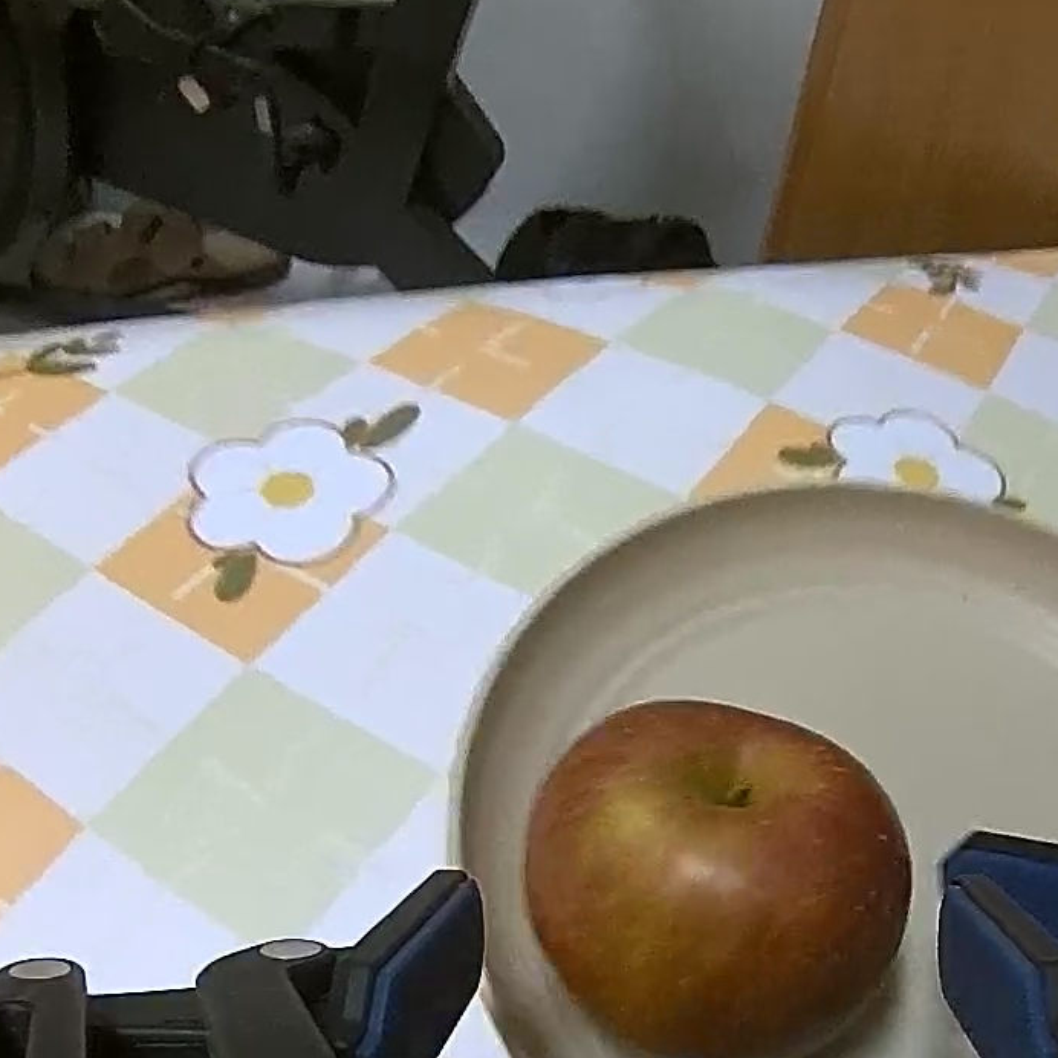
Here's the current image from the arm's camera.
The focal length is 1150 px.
the red apple_width - 6.2 cm.
depth to the bare beige plate - 27.0 cm.
range to the red apple - 16.7 cm.
